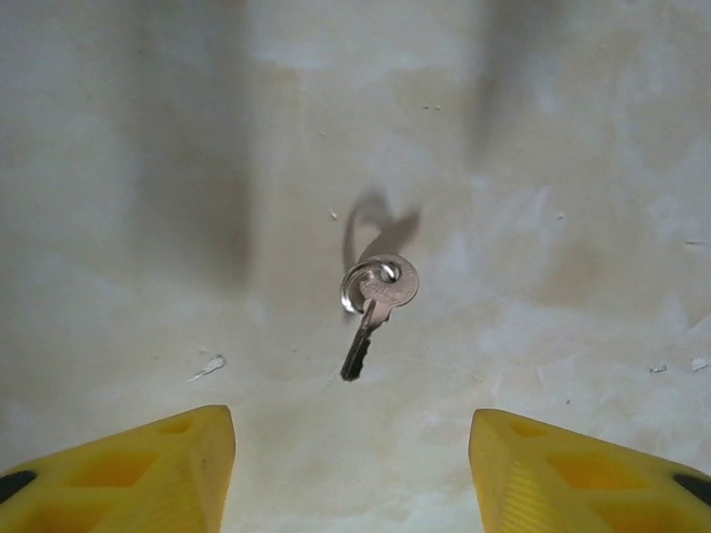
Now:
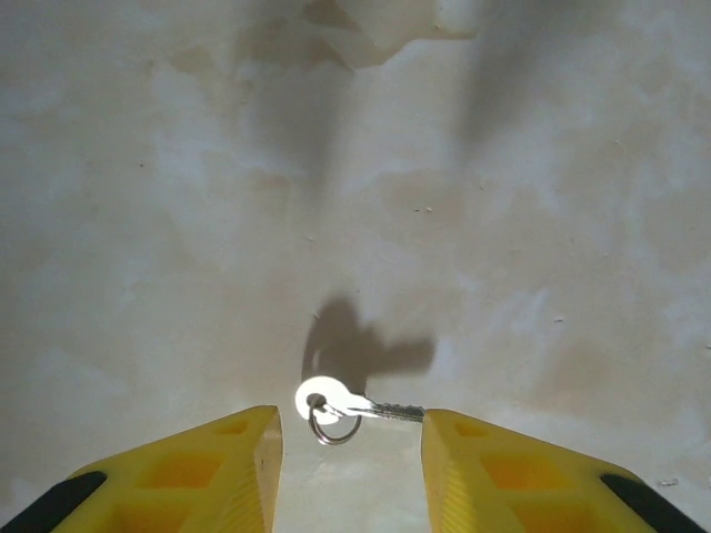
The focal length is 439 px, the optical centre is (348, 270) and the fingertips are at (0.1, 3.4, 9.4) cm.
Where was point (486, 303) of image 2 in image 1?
[494, 200]
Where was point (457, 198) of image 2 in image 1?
[463, 96]
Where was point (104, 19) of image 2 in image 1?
out of view
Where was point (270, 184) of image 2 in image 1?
[280, 78]
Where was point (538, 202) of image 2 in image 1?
[537, 103]
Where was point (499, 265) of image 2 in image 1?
[504, 164]
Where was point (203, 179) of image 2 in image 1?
[210, 69]
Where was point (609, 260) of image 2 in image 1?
[600, 160]
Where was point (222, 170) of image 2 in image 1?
[229, 61]
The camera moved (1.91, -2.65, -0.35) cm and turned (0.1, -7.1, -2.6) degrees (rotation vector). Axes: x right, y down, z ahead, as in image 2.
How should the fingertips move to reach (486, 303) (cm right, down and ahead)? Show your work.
In image 1: (494, 200)
Lens distortion: small
Without the rotation = (494, 200) rotated by (-0.1, 7.1, 2.6) degrees = (561, 206)
Parallax in y = 206 - 303 = -97 px
Pixels from centre = 206 - 270 = -64 px
Depth = (focal length × move down - pixels from centre × move ahead) / parallax = (439 × (-2.65) - (-64) × (-0.35)) / (-97) = (-1163.35 - 22.4) / (-97) = -1185.75 / (-97) = 12.2 cm
Right of the camera = (x - centre x) × depth / focal length = (486 - 348) × 12.2 / 439 = 3.8 cm
Down from the camera = (y - centre y) × depth / focal length = (303 - 270) × 12.2 / 439 = 0.9 cm
From the fingertips = (right, down, depth) - fingertips = (3.8, 0.9, 12.2) - (0.1, 3.4, 9.4) = (3.7, -2.5, 2.8) cm
If I closed now, would that point be between the fingertips? no
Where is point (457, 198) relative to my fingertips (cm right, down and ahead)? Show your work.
In image 1: (463, 96)
Lens distortion: small
Without the rotation = (463, 96) rotated by (-0.1, 7.1, 2.6) degrees = (532, 96)
Parallax in y = 96 - 198 = -102 px
Pixels from centre = 96 - 270 = -174 px
Depth = (focal length × move down - pixels from centre × move ahead) / parallax = (439 × (-2.65) - (-174) × (-0.35)) / (-102) = (-1163.35 - 60.9) / (-102) = -1224.25 / (-102) = 12.0 cm
Right of the camera = (x - centre x) × depth / focal length = (457 - 348) × 12.0 / 439 = 3.0 cm
Down from the camera = (y - centre y) × depth / focal length = (198 - 270) × 12.0 / 439 = -2.0 cm
From the fingertips = (right, down, depth) - fingertips = (3.0, -2.0, 12.0) - (0.1, 3.4, 9.4) = (2.9, -5.4, 2.6) cm
If I closed now, would that point be between the fingertips? no
